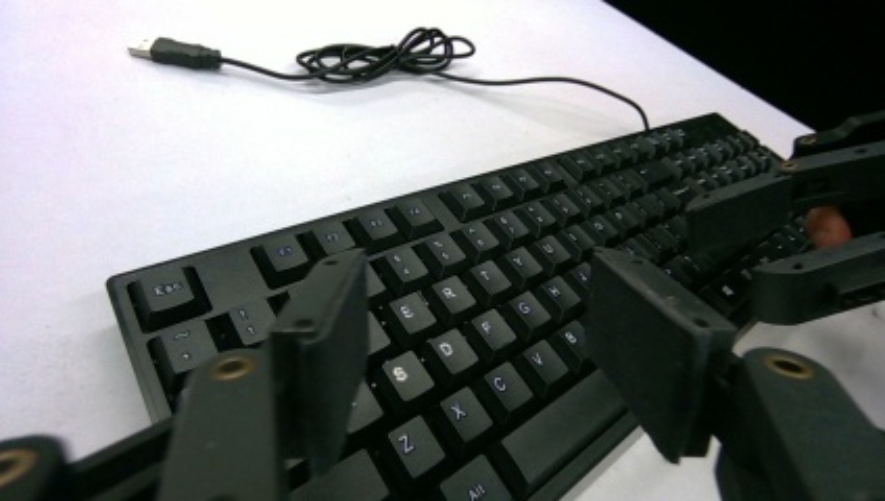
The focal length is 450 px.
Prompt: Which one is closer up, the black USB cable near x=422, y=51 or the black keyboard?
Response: It looks like the black keyboard is nearer.

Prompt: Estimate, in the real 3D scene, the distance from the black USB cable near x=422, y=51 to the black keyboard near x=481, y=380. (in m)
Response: Around 0.250 m.

